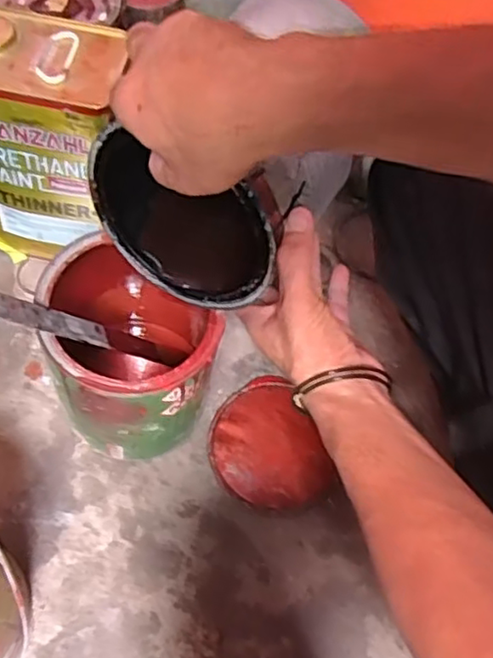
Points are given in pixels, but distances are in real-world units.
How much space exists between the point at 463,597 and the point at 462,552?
0.082ft

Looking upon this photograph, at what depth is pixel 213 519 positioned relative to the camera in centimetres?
66.1

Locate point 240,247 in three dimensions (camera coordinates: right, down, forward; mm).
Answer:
(-7, -65, 544)

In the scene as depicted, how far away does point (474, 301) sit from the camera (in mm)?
497

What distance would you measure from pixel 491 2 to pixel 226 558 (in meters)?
0.613

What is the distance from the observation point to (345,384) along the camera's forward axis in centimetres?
42.9

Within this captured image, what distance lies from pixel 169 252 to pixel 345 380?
205mm

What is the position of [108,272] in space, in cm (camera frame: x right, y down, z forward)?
(-13.8, -5.4, 63.8)

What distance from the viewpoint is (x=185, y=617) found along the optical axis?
609mm

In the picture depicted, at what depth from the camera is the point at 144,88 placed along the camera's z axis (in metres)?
0.372

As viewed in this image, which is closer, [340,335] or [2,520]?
[340,335]

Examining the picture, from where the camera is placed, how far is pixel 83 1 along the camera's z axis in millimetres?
702

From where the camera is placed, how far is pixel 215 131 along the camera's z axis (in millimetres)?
342

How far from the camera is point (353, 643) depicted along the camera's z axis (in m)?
0.614

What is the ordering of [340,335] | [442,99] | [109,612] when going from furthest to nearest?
1. [109,612]
2. [340,335]
3. [442,99]

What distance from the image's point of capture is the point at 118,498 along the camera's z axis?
0.658 m

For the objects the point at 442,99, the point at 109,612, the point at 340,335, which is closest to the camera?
the point at 442,99

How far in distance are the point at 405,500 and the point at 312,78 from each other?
0.213 meters

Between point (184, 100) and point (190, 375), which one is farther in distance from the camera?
point (190, 375)

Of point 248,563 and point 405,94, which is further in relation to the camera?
point 248,563

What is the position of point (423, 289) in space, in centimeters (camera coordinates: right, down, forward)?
(13.8, -2.8, 52.4)

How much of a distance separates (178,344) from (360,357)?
1.060 ft

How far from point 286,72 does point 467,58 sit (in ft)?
0.262
